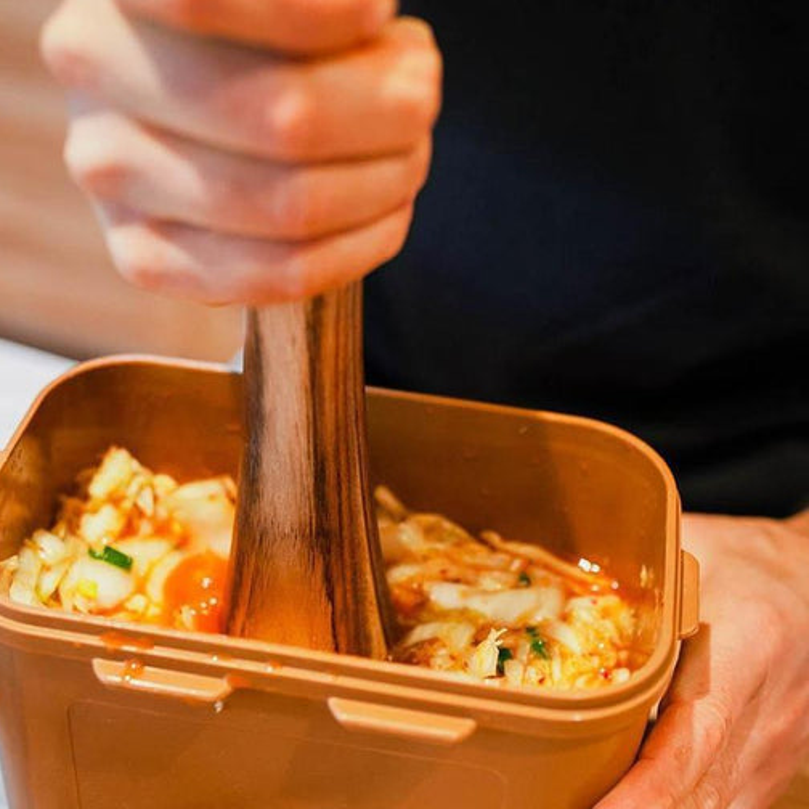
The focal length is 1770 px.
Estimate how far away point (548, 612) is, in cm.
51.7
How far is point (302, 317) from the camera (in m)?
0.439
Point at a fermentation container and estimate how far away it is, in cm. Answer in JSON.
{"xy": [305, 699], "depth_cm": 44.3}
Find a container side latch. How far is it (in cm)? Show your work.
Pixel: (400, 721)
Edge pixels: (328, 707), (472, 732)
Size in pixels = √((472 - 328)² + (732 - 707)²) = 146 px
Real size ≈ 3.6 cm
Depth = focal length · real size / size in pixels = 1770 · 3.6 / 146 = 43.6 cm
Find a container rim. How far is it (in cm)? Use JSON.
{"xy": [305, 657], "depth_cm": 43.8}
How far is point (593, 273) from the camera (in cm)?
62.3
